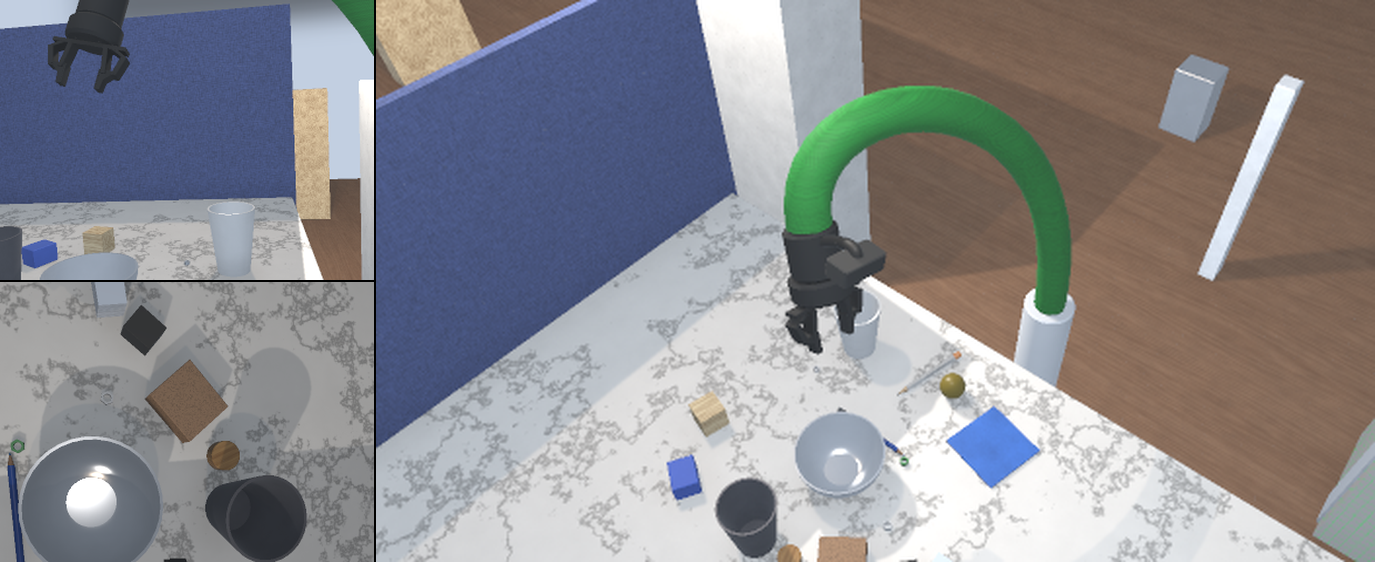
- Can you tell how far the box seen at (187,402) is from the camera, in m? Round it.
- The camera's distance to the box seen at (187,402) comes out to 0.45 m.
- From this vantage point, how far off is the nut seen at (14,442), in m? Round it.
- The camera's distance to the nut seen at (14,442) comes out to 0.43 m.
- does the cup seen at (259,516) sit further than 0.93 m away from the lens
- no
